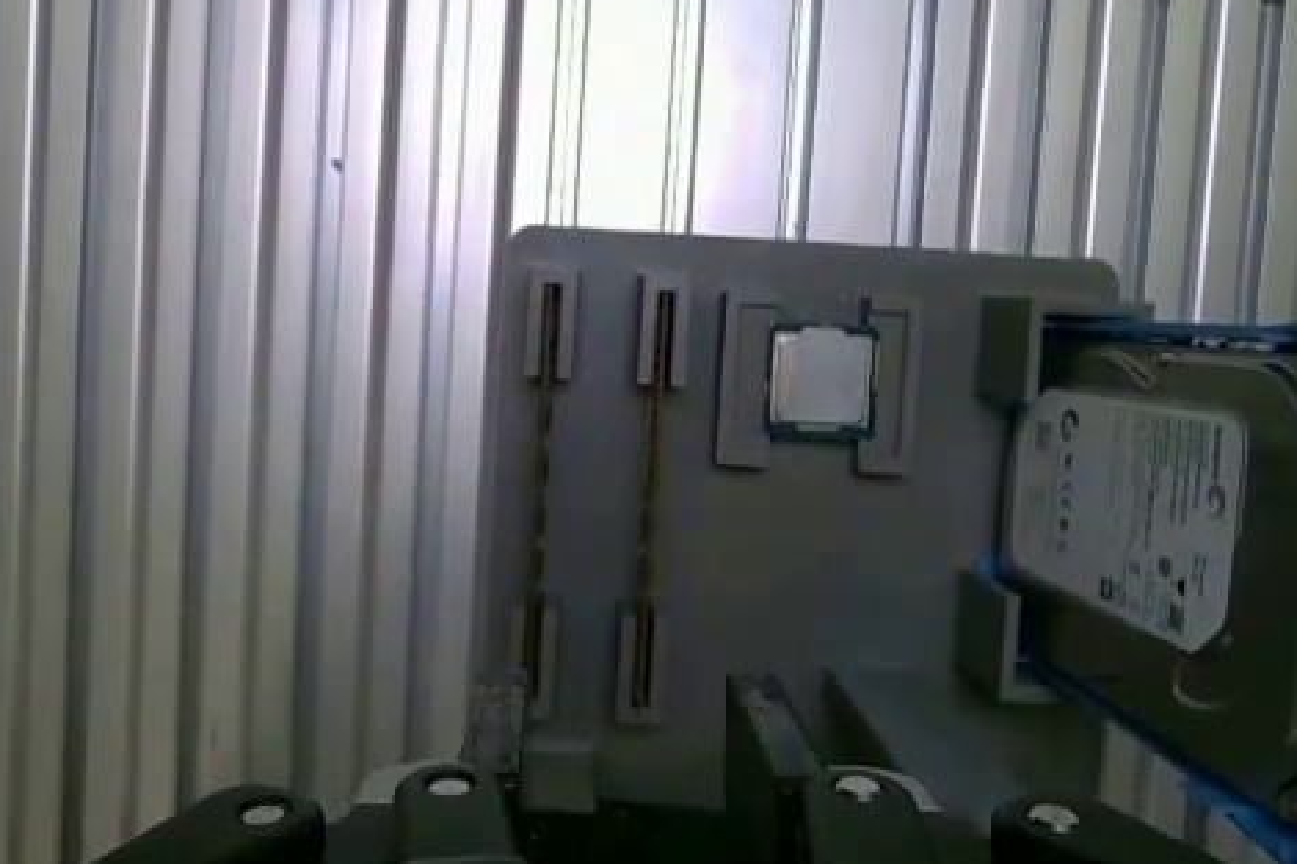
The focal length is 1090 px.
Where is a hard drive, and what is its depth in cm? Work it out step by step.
Position in the image: (1207, 600)
Edge pixels: (1184, 767), (1230, 347)
Size in pixels = √((1230 - 1184)² + (767 - 347)²) = 423 px
Real size ≈ 10.2 cm
Distance = focal length × real size / size in pixels = 1090 × 10.2 / 423 = 26.3 cm
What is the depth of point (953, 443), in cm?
36.5
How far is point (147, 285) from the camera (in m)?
0.371
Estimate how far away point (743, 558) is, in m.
0.367
